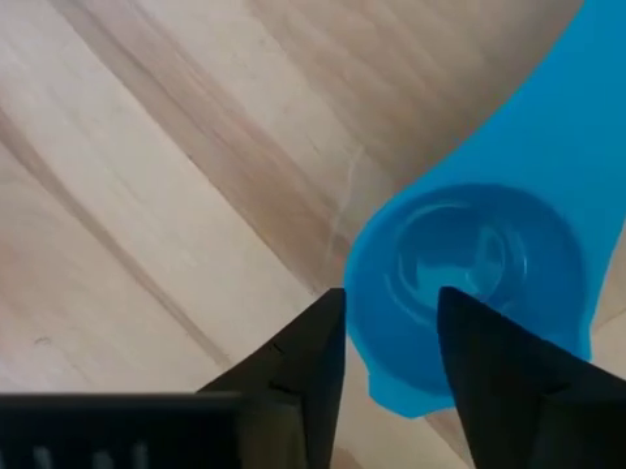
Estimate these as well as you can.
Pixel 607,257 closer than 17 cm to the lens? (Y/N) Y
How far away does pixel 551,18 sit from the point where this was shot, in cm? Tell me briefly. The estimated depth of pixel 551,18 from the camera is 11.7 cm.
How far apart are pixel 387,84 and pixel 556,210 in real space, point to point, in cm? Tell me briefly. Measured point to point, pixel 387,84 and pixel 556,210 are 6.3 cm apart.
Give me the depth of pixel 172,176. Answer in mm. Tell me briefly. The camera sees pixel 172,176 at a depth of 148 mm.
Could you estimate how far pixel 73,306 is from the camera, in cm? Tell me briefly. In camera coordinates, pixel 73,306 has a depth of 16.7 cm.
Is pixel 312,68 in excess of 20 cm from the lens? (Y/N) N
